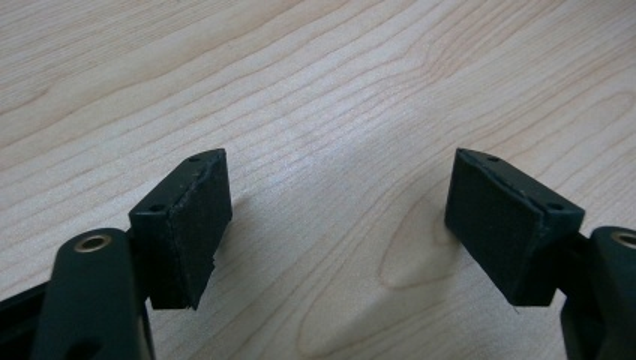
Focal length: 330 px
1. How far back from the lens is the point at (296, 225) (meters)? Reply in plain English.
It's 0.104 metres away.
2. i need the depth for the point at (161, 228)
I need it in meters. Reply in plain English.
Approximately 0.063 metres.
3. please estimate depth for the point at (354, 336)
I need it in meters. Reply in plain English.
0.090 metres or so.
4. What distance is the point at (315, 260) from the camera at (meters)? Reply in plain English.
0.099 metres or so.
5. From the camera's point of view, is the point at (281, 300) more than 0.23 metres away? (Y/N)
N
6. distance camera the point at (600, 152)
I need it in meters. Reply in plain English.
Looks like 0.116 metres.
